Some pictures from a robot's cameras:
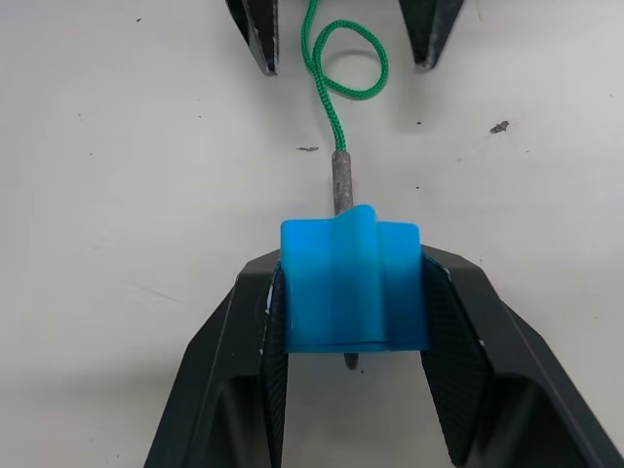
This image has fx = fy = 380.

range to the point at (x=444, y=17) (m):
0.089
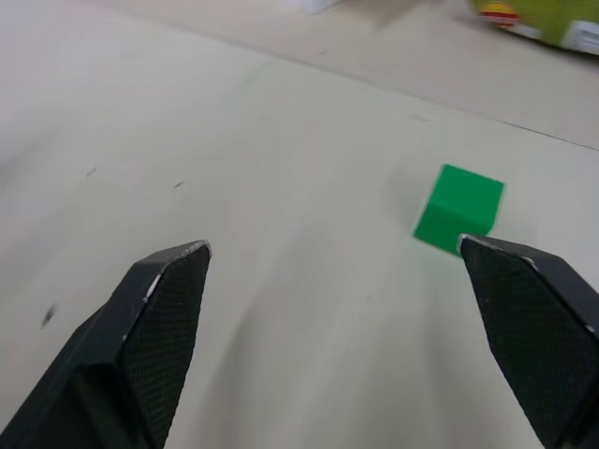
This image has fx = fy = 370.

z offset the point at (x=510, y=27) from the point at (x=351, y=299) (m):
0.163
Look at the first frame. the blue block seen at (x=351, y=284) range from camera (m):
0.079
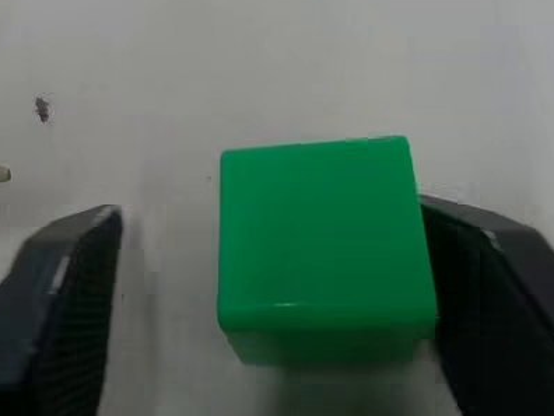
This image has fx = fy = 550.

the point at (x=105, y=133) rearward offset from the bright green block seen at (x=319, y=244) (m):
0.044
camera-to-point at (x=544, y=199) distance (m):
0.107
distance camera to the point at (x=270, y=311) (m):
0.077
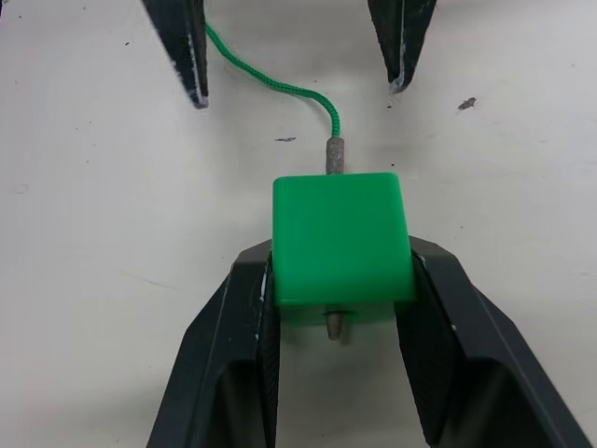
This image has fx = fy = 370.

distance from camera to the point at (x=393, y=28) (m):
0.087
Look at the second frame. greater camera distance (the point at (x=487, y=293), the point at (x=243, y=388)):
point at (x=243, y=388)
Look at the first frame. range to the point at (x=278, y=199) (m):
0.109
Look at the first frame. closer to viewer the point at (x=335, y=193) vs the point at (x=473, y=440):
point at (x=473, y=440)
